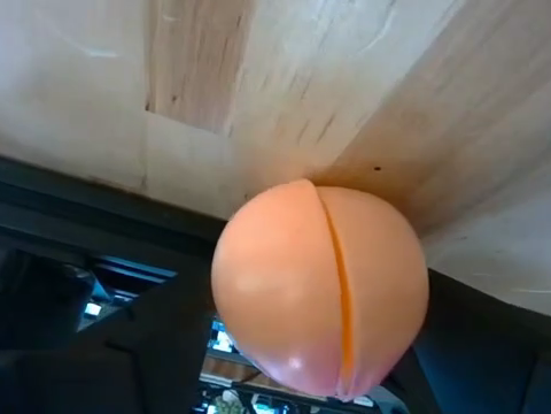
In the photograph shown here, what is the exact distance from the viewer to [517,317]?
7.0 centimetres

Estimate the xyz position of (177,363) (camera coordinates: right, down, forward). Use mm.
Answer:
(-20, 32, 75)

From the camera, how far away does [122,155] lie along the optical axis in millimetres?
106

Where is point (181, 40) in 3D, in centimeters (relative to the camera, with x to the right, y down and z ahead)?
(-1.7, -3.1, 6.8)

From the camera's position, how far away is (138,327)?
0.214 feet

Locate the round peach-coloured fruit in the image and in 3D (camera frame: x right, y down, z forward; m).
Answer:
[319,289], at (0.009, 0.017, 0.075)

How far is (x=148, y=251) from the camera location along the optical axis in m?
0.12

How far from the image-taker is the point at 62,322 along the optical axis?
123 millimetres

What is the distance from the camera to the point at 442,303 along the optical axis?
0.08 meters

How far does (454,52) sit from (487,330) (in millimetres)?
50

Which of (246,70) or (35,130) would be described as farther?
(35,130)

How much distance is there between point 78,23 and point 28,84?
0.03 metres

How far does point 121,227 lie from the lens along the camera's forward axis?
0.387 feet

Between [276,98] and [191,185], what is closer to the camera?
[276,98]

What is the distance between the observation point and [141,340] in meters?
0.06

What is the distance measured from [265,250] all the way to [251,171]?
0.03m

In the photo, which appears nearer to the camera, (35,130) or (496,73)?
(496,73)

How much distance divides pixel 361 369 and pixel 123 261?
7.8cm
